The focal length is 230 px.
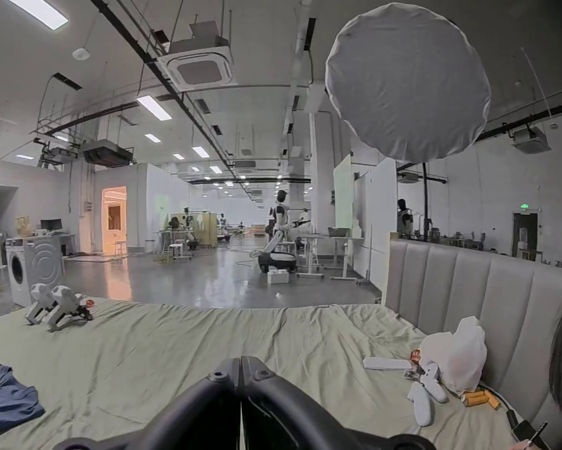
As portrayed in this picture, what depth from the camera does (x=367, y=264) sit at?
360.0cm

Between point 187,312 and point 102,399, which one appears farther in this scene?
point 187,312

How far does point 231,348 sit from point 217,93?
755.1 cm

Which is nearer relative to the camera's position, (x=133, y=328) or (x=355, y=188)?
(x=133, y=328)

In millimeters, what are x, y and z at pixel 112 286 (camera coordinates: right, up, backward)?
(-2672, -921, -2957)

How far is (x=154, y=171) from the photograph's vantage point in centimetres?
694.4

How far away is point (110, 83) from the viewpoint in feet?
15.412

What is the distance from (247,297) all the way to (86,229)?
263.66 inches

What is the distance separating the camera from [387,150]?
1.202 meters

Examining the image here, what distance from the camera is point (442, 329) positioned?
2.168 ft

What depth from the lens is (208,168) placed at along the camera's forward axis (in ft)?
25.849

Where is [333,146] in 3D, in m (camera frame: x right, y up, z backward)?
(1.470, 2.183, -6.251)

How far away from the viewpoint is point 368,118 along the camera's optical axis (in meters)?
1.130

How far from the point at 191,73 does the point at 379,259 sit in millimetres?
3892

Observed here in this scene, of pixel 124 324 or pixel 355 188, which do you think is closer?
pixel 124 324

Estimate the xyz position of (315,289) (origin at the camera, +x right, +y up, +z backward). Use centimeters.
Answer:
(51.9, -91.9, -328.6)

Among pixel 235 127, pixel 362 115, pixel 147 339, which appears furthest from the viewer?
pixel 235 127

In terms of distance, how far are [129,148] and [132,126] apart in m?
0.879

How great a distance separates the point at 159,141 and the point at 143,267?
16.838 feet

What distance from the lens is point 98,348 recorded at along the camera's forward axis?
1.771ft

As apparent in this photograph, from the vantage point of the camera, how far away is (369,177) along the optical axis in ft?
11.829

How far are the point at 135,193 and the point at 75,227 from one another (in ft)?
7.887

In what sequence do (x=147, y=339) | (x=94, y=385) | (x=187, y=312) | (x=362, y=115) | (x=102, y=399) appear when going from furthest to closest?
(x=362, y=115) > (x=187, y=312) > (x=147, y=339) > (x=94, y=385) > (x=102, y=399)
